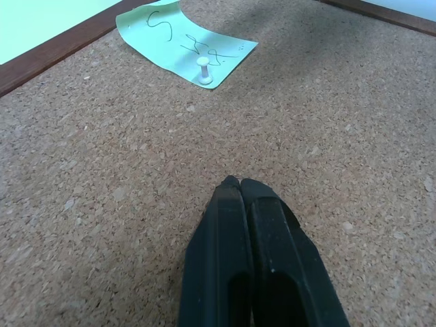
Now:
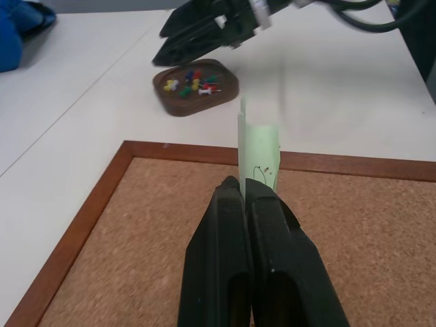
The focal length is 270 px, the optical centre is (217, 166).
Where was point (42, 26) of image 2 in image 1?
out of view
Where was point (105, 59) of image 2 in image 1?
out of view
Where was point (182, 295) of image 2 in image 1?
on the gripper
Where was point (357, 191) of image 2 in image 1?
[417, 41]
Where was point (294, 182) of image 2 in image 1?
[358, 20]
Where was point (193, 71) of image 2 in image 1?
out of view
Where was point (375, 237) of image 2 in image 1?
[421, 68]
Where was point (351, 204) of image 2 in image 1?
[408, 45]
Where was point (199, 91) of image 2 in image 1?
out of view
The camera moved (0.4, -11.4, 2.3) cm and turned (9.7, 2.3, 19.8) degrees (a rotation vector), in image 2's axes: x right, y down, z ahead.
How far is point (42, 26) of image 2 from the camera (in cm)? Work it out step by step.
Same point in image 1: out of view, so can't triangulate
Depth by eye ≈ 50.9 cm
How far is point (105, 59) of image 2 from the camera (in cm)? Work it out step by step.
Same point in image 1: out of view, so can't triangulate
Depth by eye ≈ 40.9 cm
